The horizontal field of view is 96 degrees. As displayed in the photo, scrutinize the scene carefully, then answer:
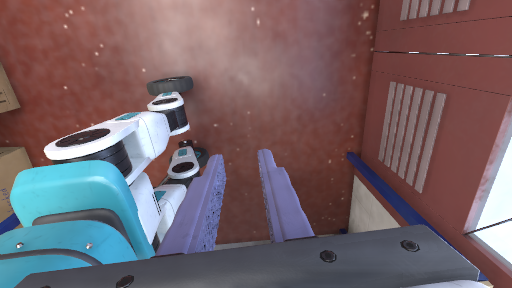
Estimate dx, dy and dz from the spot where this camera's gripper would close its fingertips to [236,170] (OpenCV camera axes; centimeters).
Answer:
(-10.6, 14.3, 121.1)

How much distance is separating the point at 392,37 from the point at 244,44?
2.204 ft

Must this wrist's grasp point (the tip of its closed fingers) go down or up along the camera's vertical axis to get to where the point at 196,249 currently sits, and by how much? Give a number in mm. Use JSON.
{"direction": "down", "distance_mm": 24}

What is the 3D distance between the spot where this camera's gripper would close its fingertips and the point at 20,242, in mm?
292

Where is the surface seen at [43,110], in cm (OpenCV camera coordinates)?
(-110.8, -17.5, 121.6)

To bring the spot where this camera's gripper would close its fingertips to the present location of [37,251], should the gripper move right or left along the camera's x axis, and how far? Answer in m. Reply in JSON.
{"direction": "left", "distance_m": 0.236}

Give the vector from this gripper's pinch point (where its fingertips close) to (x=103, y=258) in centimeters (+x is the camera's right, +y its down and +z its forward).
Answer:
(-17.5, 12.3, 8.0)

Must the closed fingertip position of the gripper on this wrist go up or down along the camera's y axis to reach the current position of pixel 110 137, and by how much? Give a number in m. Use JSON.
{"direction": "up", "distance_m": 0.032}

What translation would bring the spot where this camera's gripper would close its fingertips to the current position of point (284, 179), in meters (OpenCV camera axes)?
(0.030, 0.003, -0.066)

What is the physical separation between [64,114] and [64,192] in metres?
1.079

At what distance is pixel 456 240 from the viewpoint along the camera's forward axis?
78.6 centimetres

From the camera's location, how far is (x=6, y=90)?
3.720 ft

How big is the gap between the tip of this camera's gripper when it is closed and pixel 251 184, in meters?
1.278

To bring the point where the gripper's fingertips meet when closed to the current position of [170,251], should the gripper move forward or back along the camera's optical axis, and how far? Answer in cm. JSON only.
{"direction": "back", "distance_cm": 11.5}

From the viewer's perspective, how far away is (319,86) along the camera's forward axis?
1.251 metres

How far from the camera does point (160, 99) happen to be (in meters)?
0.857

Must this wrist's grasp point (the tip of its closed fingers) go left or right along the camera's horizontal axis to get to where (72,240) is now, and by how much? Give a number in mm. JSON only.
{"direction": "left", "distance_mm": 210}

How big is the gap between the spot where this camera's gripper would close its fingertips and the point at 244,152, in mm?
1170

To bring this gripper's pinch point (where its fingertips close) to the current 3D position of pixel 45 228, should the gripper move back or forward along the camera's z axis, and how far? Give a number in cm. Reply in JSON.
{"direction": "forward", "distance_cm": 9.7}

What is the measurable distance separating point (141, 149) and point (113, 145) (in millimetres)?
114
